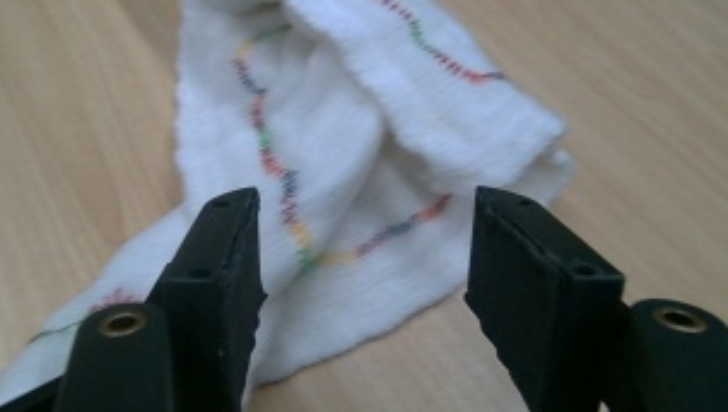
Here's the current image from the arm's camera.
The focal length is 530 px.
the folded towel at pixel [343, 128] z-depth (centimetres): 16.5
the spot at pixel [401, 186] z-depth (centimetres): 17.4
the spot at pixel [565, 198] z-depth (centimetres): 20.8
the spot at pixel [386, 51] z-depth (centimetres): 17.4
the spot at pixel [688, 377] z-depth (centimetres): 6.0
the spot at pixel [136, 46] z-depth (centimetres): 20.3
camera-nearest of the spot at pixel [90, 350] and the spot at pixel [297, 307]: spot at pixel [90, 350]
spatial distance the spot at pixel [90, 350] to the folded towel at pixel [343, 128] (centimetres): 11.6
